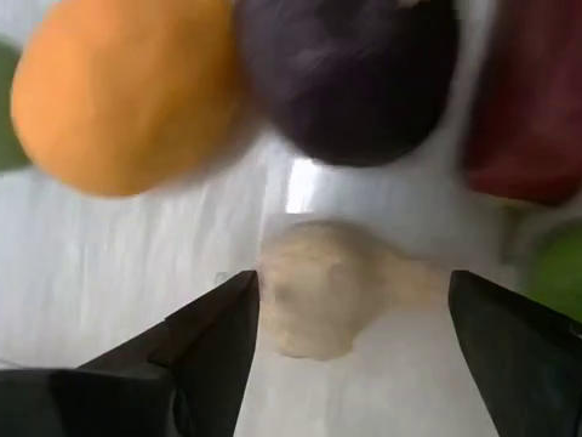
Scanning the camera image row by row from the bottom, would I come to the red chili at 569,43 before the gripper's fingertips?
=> No.
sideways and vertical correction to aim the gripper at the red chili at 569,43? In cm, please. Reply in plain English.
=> 5.4 cm to the right and 6.4 cm up.
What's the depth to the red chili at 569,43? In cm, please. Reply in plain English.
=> It's about 9.9 cm away.
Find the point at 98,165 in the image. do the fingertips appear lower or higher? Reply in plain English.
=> The fingertips are lower in the image.
